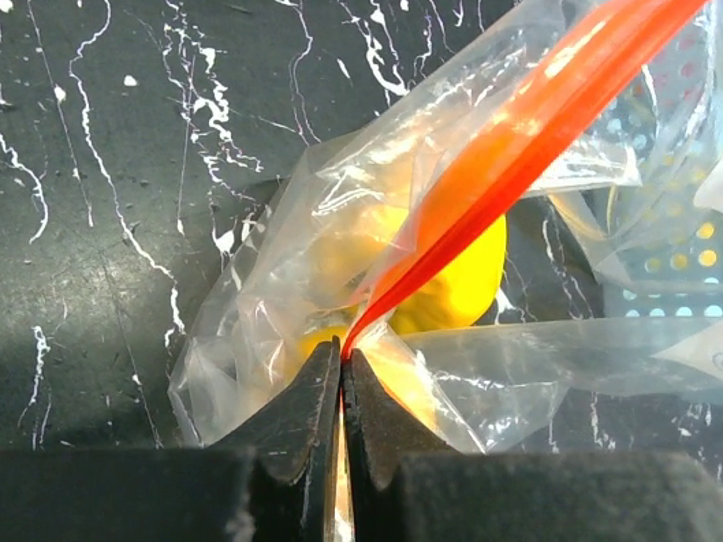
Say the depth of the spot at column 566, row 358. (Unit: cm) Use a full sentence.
The spot at column 566, row 358 has a depth from the camera of 32.5 centimetres.

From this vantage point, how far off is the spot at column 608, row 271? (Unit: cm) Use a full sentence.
Measured from the camera, the spot at column 608, row 271 is 34.9 centimetres away.

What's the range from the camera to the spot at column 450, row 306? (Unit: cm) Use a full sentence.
The distance from the camera to the spot at column 450, row 306 is 22.7 centimetres.

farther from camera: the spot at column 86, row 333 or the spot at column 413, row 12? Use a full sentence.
Of the two, the spot at column 86, row 333 and the spot at column 413, row 12, the farther is the spot at column 413, row 12.

